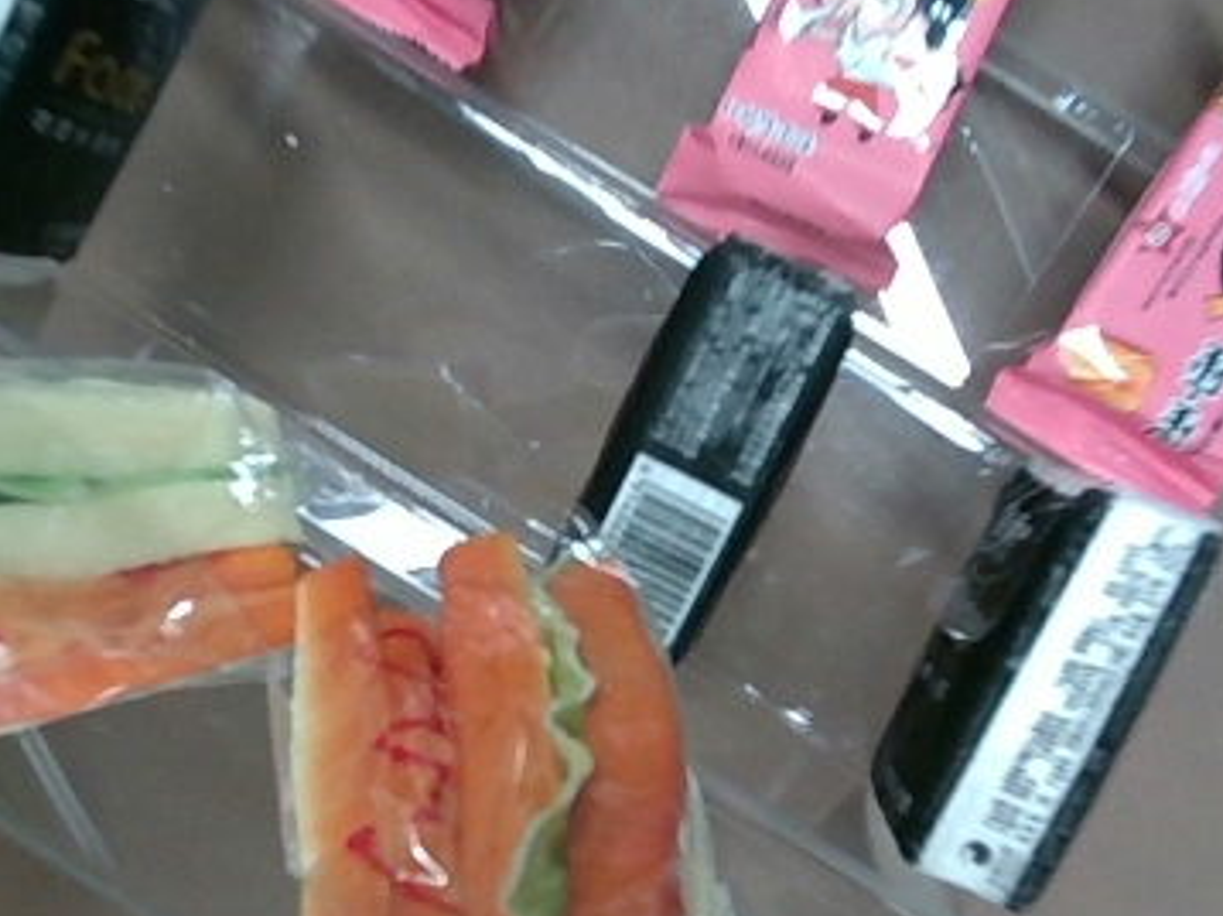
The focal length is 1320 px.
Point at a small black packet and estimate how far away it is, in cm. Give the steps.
Position in the image: (736, 377)
Edge pixels: (622, 402), (781, 482)
Size in pixels = sqrt((781 - 622)**2 + (482 - 402)**2) = 178 px
Actual size ~ 3.0 cm
Depth = focal length * actual size / size in pixels = 1320 * 3.0 / 178 = 22.2 cm
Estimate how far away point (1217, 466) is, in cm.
29.6
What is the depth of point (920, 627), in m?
0.36
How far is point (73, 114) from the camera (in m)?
0.24
